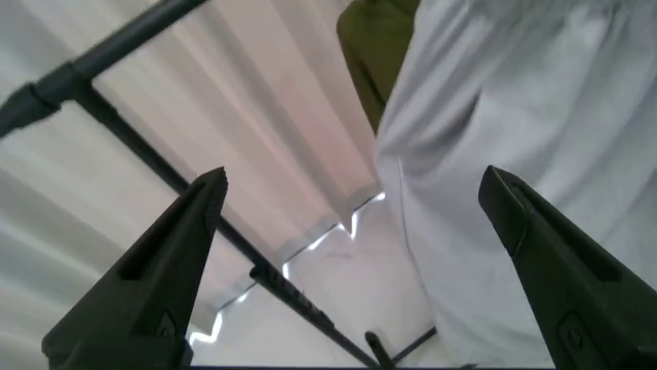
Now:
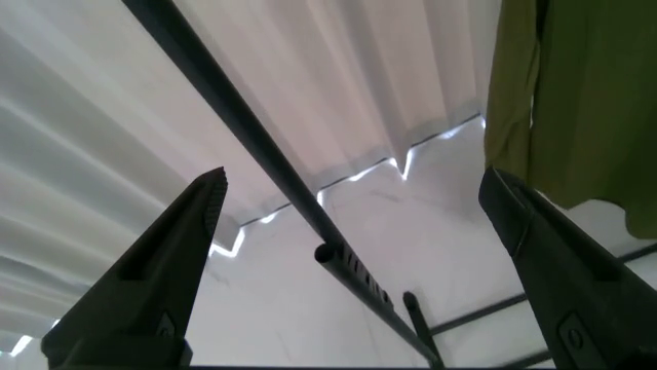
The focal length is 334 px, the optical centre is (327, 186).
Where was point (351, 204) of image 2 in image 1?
[312, 268]
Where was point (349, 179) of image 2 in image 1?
[308, 248]
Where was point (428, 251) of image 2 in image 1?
[380, 293]
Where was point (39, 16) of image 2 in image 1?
[39, 158]
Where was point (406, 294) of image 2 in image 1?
[367, 333]
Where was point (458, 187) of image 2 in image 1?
[395, 235]
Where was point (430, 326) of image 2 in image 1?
[391, 356]
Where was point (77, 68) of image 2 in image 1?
[65, 191]
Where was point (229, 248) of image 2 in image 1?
[209, 333]
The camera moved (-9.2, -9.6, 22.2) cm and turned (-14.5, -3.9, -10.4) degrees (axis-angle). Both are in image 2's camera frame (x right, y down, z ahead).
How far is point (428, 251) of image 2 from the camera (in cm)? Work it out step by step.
Same point in image 1: (380, 293)
Lens distortion: small
Without the rotation = (380, 293) rotated by (14.5, 3.9, 10.4) degrees = (388, 216)
Parallax in x = 388 - 428 = -40 px
Pixels from centre = 388 - 327 = 61 px
Depth = (focal length * move right - pixels from centre * move ahead) / parallax = (334 * (-9.2) - 61 * 22.2) / (-40) = (-3072.8 - 1354.2) / (-40) = -4427 / (-40) = 110.7 cm
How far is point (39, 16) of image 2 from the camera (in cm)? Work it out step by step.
Same point in image 1: (39, 158)
Lens distortion: too large to triangulate
Depth: about 75.1 cm
